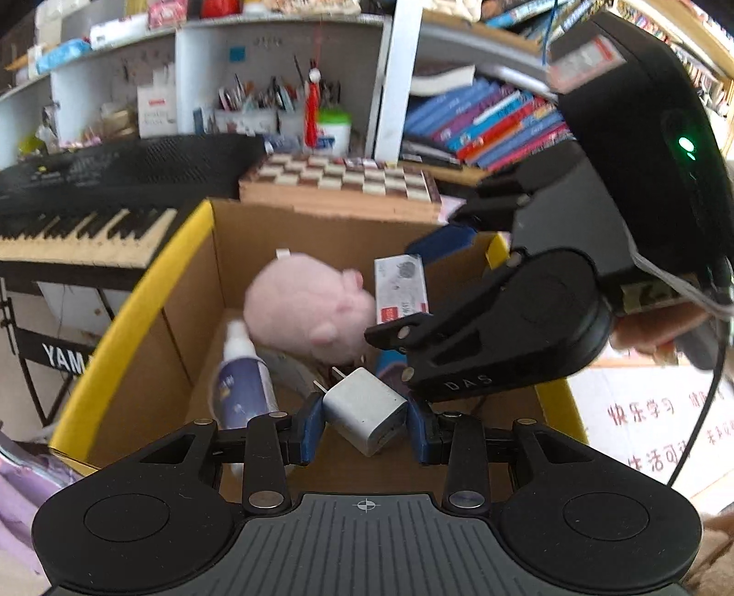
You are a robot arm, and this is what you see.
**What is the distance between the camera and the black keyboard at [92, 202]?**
Roughly 40.0 cm.

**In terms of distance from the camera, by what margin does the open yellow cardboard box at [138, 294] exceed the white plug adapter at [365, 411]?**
Roughly 2.5 cm.

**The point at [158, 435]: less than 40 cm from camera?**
Yes.

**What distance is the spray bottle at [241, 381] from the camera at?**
Roughly 18.3 cm.

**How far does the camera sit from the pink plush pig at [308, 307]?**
Roughly 20.8 cm.

